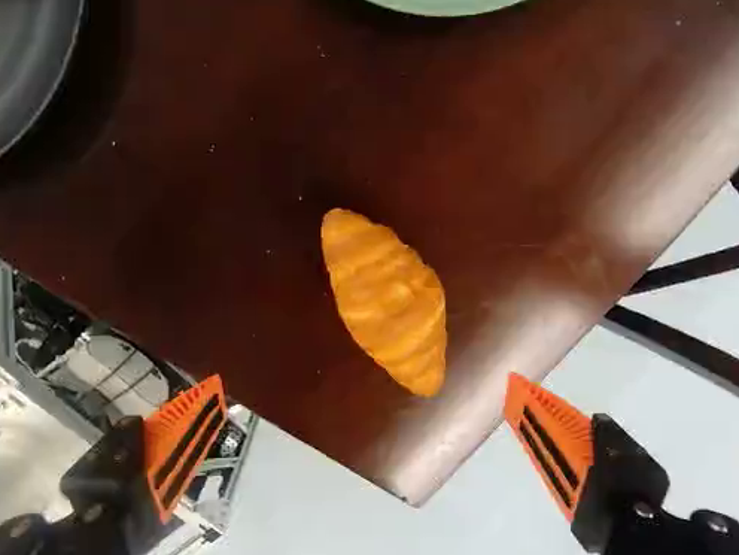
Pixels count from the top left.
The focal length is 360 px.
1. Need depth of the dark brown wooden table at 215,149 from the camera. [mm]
232
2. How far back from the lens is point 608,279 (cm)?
27.3
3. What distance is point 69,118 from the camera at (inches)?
8.7
